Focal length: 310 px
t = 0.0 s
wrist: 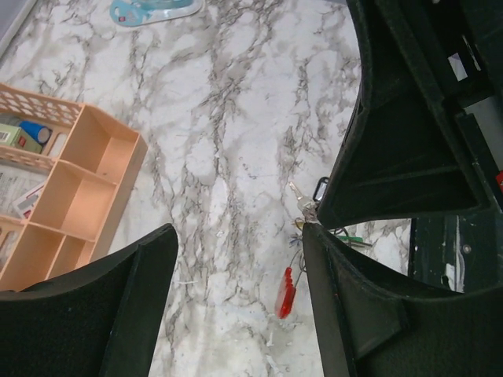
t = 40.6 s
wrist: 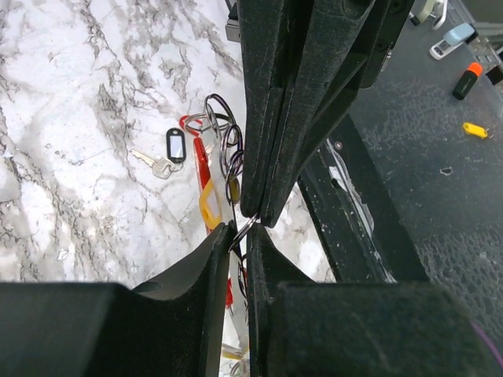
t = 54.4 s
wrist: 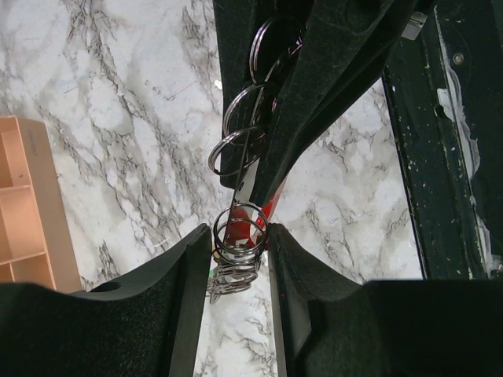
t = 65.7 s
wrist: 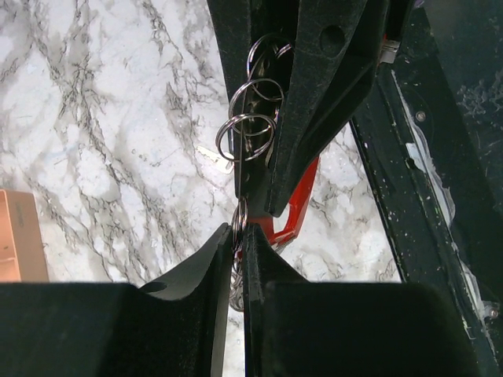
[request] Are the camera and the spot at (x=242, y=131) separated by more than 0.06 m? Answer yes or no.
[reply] yes
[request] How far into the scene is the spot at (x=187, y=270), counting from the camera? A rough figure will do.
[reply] 0.09 m
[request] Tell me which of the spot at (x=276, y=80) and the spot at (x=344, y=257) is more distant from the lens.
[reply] the spot at (x=344, y=257)
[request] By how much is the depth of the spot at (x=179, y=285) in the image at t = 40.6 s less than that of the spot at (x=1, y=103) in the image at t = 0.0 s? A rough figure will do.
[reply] 0.36 m
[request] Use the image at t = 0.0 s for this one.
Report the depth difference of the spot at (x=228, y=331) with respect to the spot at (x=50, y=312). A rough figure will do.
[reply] 0.34 m
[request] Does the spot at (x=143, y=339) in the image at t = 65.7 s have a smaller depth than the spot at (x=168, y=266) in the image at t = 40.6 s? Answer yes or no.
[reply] yes
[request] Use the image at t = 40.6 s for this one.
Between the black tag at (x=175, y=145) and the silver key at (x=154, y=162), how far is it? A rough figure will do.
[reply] 0.03 m
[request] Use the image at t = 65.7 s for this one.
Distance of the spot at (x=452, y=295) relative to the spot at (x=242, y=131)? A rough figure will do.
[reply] 0.36 m
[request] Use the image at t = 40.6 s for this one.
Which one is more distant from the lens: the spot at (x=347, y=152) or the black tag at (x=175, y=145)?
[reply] the spot at (x=347, y=152)
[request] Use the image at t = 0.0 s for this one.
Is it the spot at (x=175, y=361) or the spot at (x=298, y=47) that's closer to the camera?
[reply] the spot at (x=175, y=361)
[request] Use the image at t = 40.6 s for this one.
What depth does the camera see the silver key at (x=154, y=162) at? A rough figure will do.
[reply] 0.36 m
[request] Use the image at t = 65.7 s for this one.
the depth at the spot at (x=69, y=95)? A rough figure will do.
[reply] 0.41 m
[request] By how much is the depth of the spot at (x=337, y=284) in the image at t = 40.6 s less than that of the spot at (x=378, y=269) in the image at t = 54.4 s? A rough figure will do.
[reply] 0.33 m
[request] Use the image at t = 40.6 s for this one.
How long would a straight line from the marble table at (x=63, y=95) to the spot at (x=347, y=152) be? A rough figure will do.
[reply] 0.37 m
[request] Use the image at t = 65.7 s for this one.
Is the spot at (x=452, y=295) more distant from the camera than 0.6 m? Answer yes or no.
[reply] no
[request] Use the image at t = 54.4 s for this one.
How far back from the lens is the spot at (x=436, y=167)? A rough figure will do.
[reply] 0.35 m
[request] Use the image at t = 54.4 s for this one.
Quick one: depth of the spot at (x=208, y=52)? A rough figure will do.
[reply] 0.37 m
